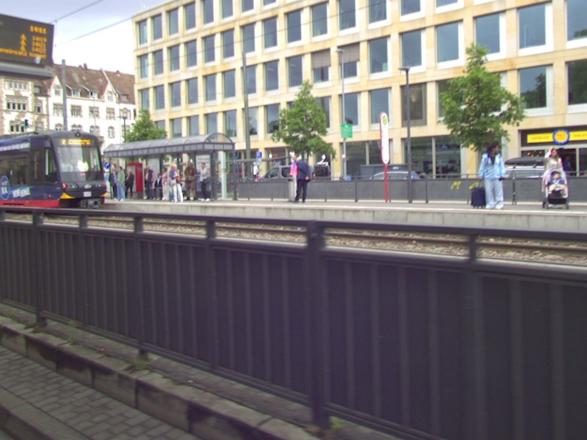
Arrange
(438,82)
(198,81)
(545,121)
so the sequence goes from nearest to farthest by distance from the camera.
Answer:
(545,121), (438,82), (198,81)

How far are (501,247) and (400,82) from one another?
2980cm

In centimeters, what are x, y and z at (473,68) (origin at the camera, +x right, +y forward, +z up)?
(951, 2790, 779)

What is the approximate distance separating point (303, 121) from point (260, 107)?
12.1 metres

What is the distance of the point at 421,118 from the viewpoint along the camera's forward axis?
1479 inches

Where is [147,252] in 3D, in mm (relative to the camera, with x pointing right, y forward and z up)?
(-2155, 7784, -455)

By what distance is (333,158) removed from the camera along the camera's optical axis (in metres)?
36.2

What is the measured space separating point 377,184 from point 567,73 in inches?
757

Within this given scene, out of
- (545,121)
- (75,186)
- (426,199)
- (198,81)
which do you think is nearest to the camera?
(426,199)

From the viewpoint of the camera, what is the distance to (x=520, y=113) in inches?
1101

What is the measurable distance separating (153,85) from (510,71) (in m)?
37.4

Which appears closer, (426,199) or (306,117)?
(426,199)

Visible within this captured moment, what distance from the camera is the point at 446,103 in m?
29.8

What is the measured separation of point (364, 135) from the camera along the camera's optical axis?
40.2 metres

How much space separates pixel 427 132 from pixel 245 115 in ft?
45.7

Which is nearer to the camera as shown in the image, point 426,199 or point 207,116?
point 426,199

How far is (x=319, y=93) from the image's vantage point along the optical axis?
139 feet

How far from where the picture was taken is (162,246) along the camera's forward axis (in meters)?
8.37

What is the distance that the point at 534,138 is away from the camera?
32.9 meters

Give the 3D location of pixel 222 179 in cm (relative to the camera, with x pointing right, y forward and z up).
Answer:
(-317, 2340, 176)

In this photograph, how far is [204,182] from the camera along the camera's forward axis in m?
23.8

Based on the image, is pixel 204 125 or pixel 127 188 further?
pixel 204 125

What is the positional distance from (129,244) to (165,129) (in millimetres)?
49386
